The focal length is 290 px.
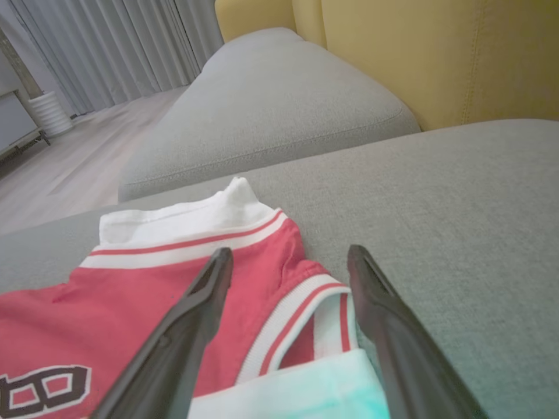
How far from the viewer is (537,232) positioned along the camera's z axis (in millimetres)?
163

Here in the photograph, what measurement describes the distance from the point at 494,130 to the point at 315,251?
25.2cm

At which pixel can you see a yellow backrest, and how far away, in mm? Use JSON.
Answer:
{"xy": [437, 53], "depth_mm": 438}

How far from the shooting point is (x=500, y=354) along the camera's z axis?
114 millimetres

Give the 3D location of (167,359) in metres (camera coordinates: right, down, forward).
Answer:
(-0.025, 0.034, 0.063)

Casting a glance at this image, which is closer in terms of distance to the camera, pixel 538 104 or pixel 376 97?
pixel 538 104

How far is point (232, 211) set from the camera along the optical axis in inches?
8.35

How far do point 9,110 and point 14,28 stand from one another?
1.311 meters

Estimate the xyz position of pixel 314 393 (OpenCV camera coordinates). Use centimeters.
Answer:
(1.4, 7.3, 10.7)

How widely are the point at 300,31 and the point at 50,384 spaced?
2224 mm

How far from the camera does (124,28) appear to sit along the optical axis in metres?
3.026

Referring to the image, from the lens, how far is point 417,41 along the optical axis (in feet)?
1.583

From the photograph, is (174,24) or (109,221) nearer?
(109,221)

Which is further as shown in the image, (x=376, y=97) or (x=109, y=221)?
(x=376, y=97)

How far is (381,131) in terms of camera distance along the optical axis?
47.1 centimetres

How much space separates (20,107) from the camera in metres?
2.355

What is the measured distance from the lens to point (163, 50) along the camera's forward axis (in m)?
3.134
